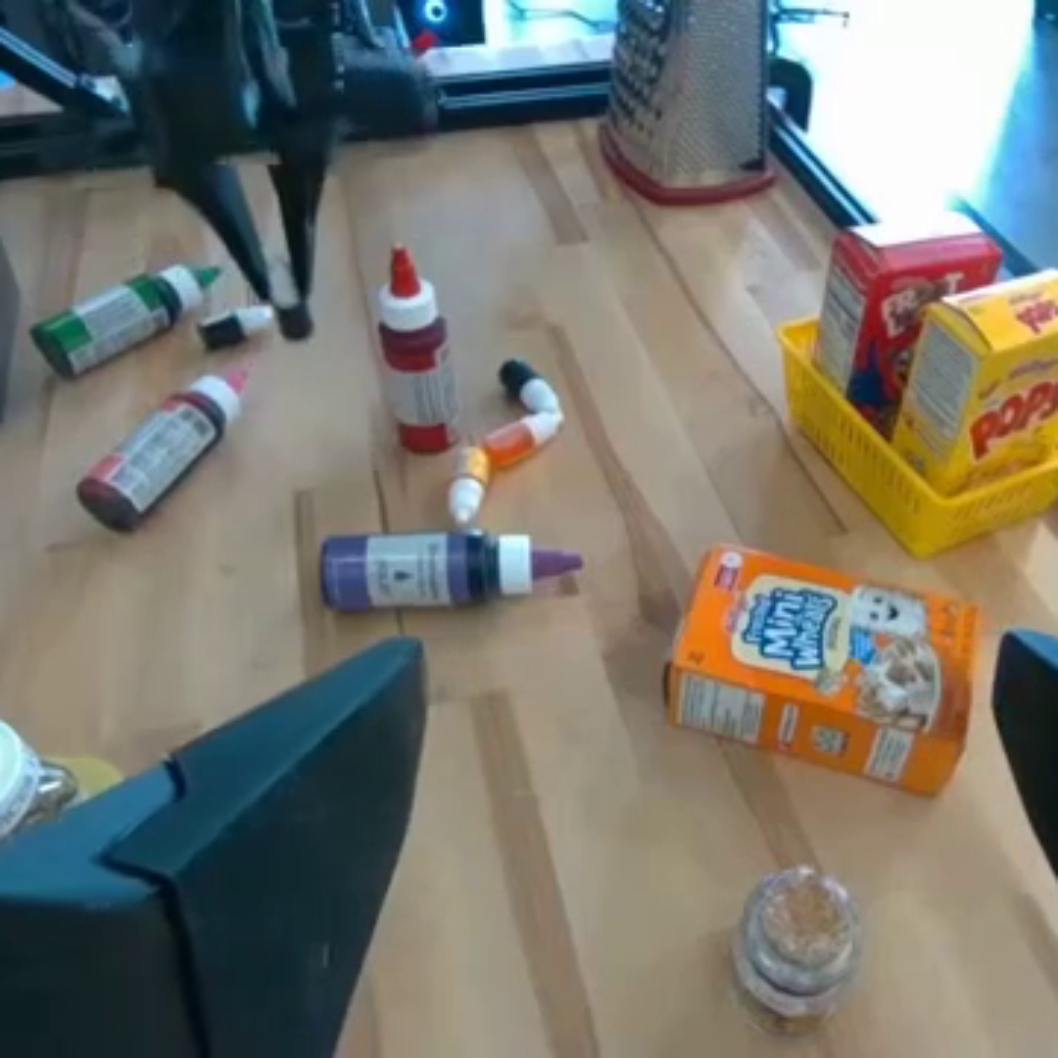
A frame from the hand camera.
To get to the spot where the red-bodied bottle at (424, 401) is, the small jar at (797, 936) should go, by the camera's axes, 6.5 inches left, 7.7 inches up and 8.0 inches forward.
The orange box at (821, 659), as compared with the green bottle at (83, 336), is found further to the right in the image.
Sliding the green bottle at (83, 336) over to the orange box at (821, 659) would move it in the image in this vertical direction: down.
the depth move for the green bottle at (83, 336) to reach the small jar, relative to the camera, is closer
